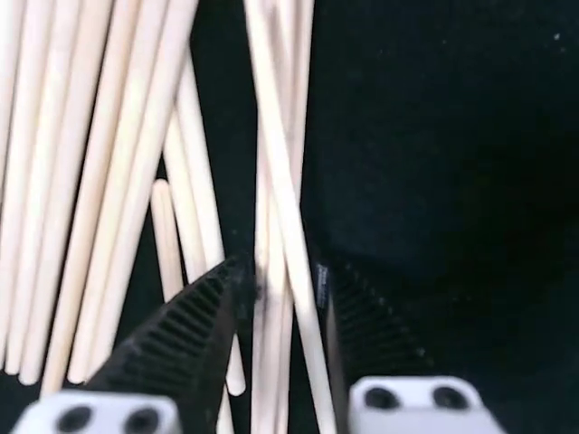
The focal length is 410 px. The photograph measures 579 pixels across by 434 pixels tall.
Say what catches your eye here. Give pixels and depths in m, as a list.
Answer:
- chopsticks [118, 162]: 0.119 m

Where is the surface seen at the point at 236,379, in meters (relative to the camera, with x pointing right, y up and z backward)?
(-0.016, -0.058, -0.141)

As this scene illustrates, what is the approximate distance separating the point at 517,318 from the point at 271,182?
0.086 metres

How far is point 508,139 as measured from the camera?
0.347 ft

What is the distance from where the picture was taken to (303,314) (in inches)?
4.62

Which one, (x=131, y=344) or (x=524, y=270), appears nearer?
(x=131, y=344)

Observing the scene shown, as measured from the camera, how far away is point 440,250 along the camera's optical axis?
119mm

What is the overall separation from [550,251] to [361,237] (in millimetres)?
54

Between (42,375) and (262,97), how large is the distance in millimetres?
131

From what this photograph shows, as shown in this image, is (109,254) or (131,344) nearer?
(131,344)

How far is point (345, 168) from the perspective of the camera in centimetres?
11.2

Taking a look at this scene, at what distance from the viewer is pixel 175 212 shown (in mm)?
127

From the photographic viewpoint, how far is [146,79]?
109mm

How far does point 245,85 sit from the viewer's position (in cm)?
11.1

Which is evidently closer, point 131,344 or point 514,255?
point 131,344

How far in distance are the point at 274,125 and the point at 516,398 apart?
4.66 inches

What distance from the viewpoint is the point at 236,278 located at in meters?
0.115

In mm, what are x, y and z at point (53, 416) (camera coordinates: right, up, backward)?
(-40, -35, -71)
